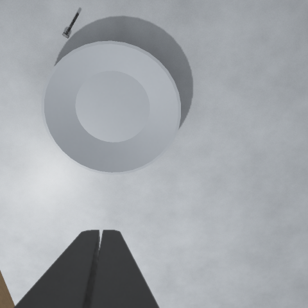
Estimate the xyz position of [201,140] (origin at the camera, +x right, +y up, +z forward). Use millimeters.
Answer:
(55, 16, 391)

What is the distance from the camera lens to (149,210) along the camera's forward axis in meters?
0.431

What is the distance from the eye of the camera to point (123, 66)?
343 millimetres

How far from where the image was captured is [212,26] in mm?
337

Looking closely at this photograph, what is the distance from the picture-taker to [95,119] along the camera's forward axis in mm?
371

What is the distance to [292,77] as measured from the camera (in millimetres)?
362

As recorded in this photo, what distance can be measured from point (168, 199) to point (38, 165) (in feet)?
0.548

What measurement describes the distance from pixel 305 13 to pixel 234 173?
0.612 feet

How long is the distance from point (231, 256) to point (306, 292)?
0.452 ft

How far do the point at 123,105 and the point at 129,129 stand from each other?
0.029 metres

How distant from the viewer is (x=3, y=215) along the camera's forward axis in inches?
16.83

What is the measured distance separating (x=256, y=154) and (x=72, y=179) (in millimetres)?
225

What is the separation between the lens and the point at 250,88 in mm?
366

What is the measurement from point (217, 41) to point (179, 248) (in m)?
0.274

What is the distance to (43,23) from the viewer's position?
1.078ft

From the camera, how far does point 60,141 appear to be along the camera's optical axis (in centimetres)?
36.3

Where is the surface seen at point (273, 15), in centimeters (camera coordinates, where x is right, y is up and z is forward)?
(11.7, 13.7, 33.4)

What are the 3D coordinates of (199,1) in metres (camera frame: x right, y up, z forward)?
(0.044, 0.149, 0.326)
